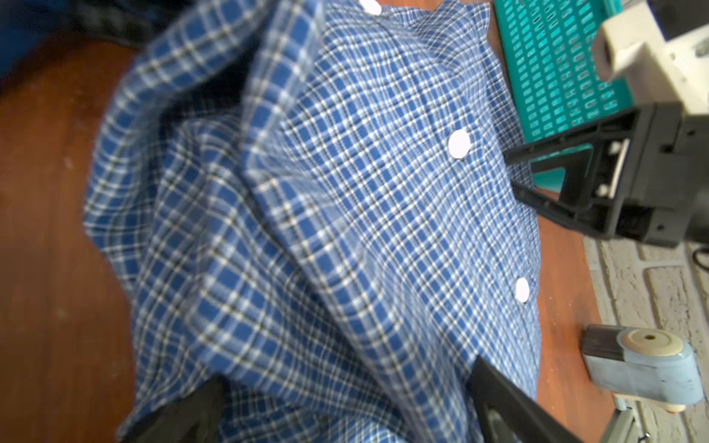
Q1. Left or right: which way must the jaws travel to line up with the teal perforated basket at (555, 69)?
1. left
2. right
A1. 2

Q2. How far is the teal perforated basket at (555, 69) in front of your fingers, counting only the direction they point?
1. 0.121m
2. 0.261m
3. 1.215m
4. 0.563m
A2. 2

